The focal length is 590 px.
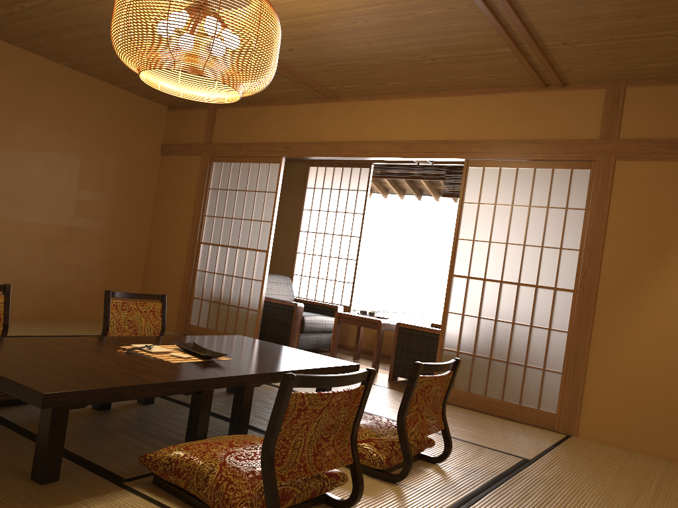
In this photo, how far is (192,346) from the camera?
125 inches

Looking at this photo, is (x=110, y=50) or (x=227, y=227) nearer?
(x=110, y=50)

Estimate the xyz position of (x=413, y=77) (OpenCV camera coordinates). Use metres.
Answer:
(0.59, -1.49, 4.64)

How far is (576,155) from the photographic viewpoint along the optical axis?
4.22 metres

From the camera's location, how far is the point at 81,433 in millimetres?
2644

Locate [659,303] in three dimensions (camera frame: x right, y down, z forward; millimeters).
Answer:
(2106, 247, 3853)

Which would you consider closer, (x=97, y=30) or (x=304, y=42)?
(x=304, y=42)

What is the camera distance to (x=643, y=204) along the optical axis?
3.96 m

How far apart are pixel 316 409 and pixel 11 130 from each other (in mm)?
4793

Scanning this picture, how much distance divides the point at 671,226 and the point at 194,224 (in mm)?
4479

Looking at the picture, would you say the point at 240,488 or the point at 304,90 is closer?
the point at 240,488

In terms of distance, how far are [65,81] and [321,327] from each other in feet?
11.6

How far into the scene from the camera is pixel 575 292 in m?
4.16

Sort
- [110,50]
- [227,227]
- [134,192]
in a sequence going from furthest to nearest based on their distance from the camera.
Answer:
[227,227] > [134,192] > [110,50]

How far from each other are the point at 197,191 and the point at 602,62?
4137mm

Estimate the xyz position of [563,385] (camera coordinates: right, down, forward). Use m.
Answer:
(1.58, 0.85, 4.15)

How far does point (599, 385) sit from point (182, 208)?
14.8ft

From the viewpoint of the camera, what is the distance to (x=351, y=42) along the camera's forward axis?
162 inches

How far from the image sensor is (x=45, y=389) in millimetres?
1950

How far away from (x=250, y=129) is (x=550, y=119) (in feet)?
9.82

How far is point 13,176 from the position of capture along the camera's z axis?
5.42 meters

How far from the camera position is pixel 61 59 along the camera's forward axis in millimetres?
5497

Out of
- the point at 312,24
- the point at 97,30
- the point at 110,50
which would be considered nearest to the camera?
the point at 312,24
